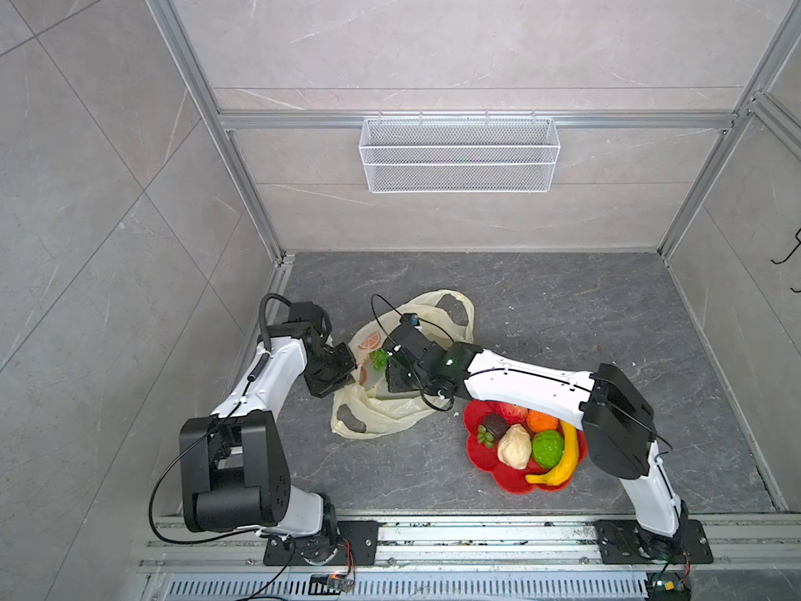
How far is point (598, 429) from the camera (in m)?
0.479
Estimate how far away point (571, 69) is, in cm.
86.0
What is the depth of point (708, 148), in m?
1.007
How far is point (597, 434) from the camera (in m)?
0.488
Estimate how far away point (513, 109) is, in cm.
93.0
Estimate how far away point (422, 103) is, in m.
0.919
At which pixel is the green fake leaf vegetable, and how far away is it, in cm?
(548, 445), 80.5 cm
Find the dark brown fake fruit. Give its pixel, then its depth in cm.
(497, 424), 84.0 cm
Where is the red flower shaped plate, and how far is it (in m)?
(487, 460), 0.835 m
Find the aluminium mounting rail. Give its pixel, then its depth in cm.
(491, 559), 74.2 cm
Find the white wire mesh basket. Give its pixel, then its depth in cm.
(394, 161), 95.2 cm
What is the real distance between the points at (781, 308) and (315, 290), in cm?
111.0
